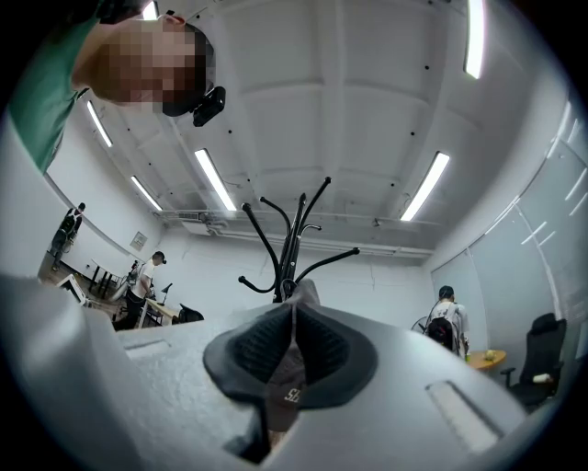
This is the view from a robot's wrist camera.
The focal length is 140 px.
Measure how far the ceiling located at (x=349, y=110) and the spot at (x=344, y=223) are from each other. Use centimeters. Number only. 227
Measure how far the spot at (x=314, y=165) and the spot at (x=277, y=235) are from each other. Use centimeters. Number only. 167
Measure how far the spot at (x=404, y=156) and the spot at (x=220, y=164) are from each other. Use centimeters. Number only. 385
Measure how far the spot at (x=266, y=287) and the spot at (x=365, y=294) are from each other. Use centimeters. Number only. 214
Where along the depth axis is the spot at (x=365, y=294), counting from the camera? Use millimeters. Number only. 2587
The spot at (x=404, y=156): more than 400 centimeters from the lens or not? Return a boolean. False
